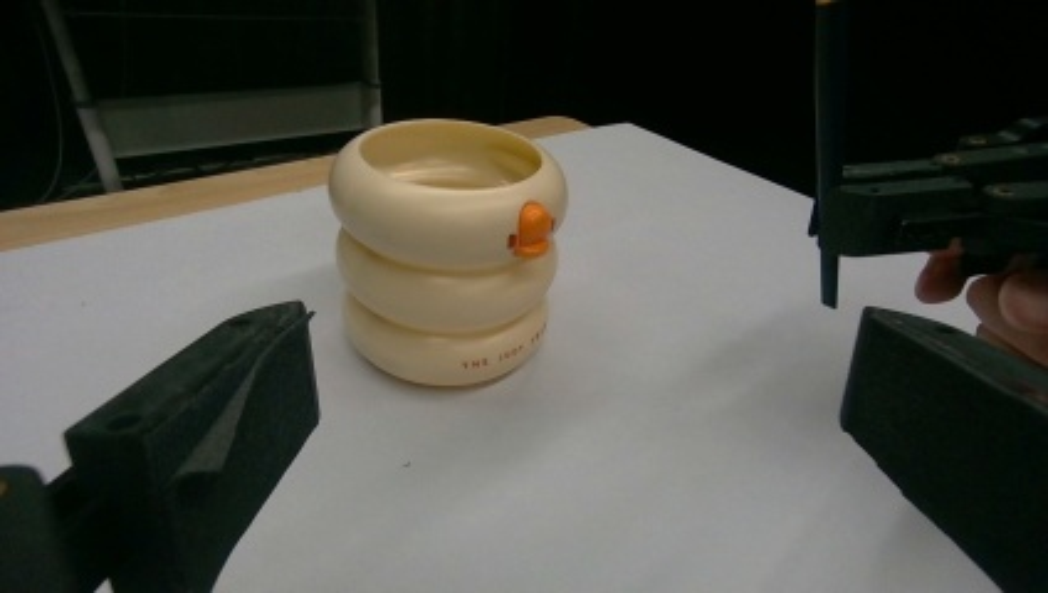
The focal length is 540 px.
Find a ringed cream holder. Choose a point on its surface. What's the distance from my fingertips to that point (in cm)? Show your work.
Where the fingertips would meet: at (570, 332), depth ~ 11.4 cm
Ringed cream holder: at (478, 282), depth ~ 21.8 cm
Ahead = object depth - fingertip depth = 21.8 - 11.4 = 10.4 cm
Right of the fingertips ~ -2.8 cm
Down from the fingertips ~ -1.3 cm
Total distance = sqrt(ahead**2 + right**2 + down**2) = sqrt(10.4**2 + (-2.8)**2 + (-1.3)**2) = 10.8 cm
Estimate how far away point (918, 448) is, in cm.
7.5
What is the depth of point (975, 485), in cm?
6.7
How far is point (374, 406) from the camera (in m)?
0.240
